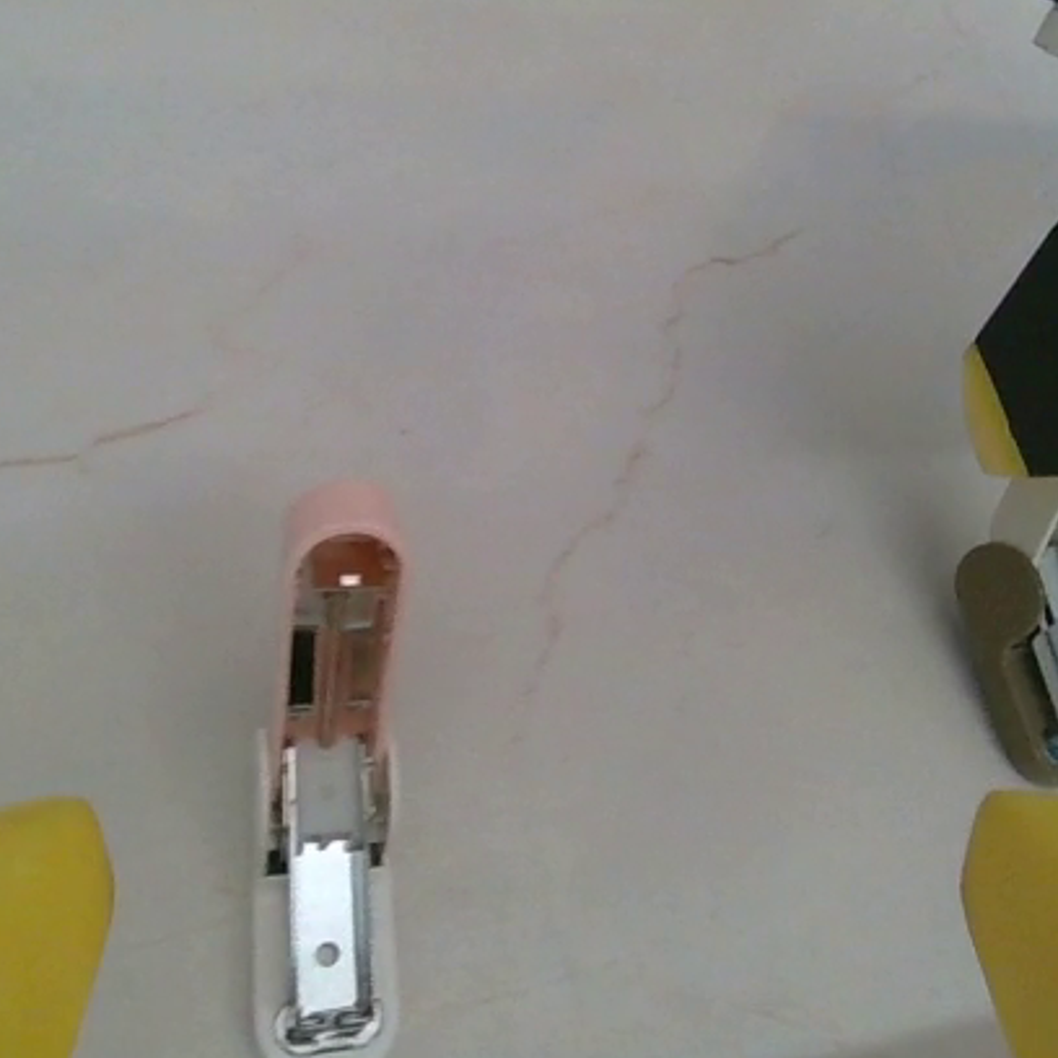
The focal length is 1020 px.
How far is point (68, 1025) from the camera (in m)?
0.088
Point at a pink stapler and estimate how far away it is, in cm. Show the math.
Pixel: (325, 963)
Edge pixels: (261, 786), (396, 787)
Apparent size = √((396 - 261)² + (787 - 786)²) = 135 px
True size ≈ 2.6 cm
Depth = focal length · true size / apparent size = 1020 · 2.6 / 135 = 19.6 cm
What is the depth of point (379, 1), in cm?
38.6
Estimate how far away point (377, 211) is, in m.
0.322
